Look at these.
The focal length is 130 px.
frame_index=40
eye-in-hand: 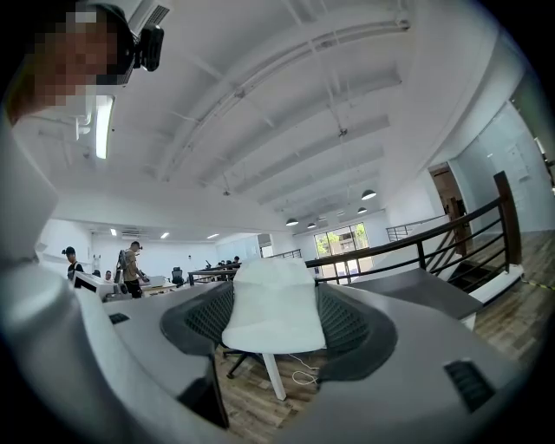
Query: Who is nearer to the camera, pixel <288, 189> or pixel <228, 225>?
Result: pixel <228, 225>
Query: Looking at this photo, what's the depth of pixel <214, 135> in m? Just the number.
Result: 2.44
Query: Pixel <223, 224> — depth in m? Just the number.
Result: 4.62
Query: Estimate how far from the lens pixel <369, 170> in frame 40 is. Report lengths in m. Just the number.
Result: 4.88
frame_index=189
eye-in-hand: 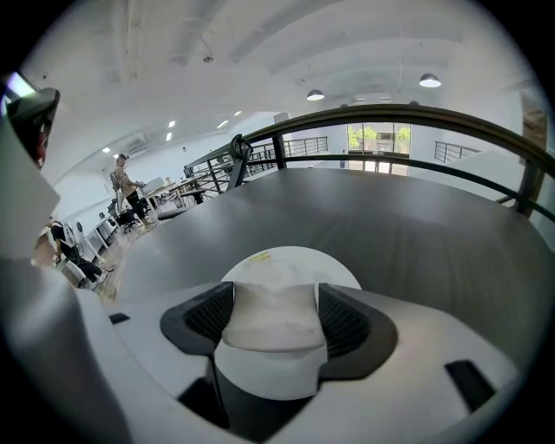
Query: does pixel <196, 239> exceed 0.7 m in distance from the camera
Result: no
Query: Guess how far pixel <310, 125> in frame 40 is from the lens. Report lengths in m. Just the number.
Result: 2.79
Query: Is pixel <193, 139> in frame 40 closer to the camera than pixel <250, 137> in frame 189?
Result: no
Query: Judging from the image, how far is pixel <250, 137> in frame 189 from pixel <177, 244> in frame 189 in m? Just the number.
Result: 0.90
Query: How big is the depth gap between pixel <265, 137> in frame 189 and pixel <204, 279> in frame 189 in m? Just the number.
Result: 0.64
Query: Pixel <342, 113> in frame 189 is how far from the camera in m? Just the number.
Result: 0.46
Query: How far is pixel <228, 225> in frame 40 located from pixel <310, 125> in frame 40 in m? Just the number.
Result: 4.18
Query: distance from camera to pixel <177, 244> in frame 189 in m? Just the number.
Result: 0.28
